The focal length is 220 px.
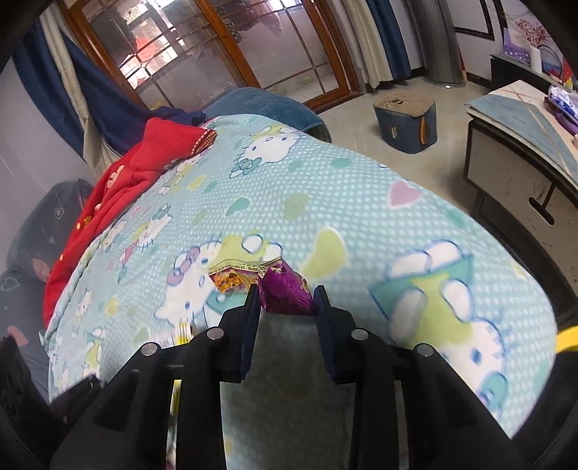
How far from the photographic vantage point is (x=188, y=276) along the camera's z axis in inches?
7.42

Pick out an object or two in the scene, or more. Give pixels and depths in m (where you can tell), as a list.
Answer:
- low cabinet (524, 159)
- blue stool (405, 123): 0.820 m

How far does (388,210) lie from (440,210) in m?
0.04

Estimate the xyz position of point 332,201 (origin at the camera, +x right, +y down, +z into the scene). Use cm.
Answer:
(3.5, -2.7, 16.6)

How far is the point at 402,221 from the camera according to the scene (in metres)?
0.13

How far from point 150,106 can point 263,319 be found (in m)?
1.79

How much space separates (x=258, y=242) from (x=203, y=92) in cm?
169.0

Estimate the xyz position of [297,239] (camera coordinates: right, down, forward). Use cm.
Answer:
(0.7, 0.1, 16.0)

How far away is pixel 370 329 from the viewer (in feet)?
0.34

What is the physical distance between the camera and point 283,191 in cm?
19.6

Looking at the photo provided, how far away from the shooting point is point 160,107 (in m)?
1.10

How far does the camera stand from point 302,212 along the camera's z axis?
0.17m

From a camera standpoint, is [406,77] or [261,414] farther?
[406,77]

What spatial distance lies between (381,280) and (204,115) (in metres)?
1.28

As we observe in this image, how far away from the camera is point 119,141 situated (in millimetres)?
900

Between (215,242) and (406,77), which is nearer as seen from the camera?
(215,242)

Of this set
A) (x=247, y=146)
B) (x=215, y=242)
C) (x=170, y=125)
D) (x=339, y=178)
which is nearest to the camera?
(x=339, y=178)

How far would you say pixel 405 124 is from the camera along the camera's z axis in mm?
820
